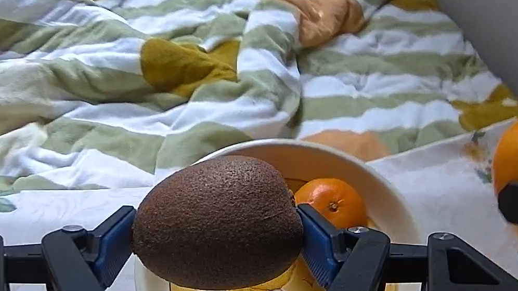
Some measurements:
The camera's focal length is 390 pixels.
the kiwi, width
Measure in centimeters. No need to be exact.
6
What's the depth to the kiwi (centimeters)? No need to be exact.
12
Let me check the distance from the orange at column 330, row 197 to the kiwi at column 220, row 225. Measure in centimeters. No need to be exact.
14
